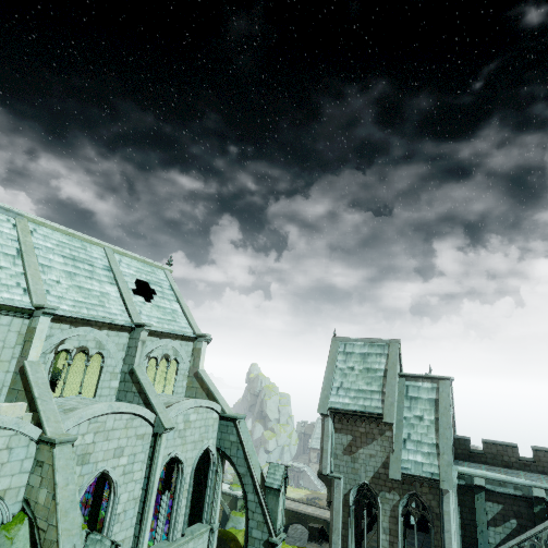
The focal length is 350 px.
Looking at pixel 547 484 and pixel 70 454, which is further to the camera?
pixel 547 484

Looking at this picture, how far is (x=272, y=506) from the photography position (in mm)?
21446

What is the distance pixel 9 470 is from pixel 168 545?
10.6 m

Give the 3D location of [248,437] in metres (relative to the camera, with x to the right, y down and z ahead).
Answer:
(-1.53, 10.73, 23.83)

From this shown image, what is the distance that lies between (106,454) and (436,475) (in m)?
18.9

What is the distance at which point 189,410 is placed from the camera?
2204cm

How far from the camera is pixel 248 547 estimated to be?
21.2 meters

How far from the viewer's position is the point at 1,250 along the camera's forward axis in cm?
1892

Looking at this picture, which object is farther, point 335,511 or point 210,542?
point 335,511

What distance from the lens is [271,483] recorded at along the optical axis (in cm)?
2181

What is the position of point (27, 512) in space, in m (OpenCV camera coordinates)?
(-8.93, 8.70, 13.95)

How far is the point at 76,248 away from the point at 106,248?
2.56 m

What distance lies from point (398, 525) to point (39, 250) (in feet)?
90.0

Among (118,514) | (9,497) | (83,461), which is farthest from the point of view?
(118,514)

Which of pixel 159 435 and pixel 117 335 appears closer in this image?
pixel 159 435

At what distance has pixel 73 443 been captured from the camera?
48.5 feet

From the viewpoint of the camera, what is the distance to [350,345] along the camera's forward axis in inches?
1122

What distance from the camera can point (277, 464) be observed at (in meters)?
22.4

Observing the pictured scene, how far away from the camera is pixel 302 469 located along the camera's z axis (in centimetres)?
7945

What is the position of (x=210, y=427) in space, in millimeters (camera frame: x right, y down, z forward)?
(-4002, 9975, 23702)

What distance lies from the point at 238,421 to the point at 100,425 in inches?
361

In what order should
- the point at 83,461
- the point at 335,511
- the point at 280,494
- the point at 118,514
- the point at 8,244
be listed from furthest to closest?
the point at 335,511 → the point at 280,494 → the point at 8,244 → the point at 118,514 → the point at 83,461

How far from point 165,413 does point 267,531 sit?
29.9 ft
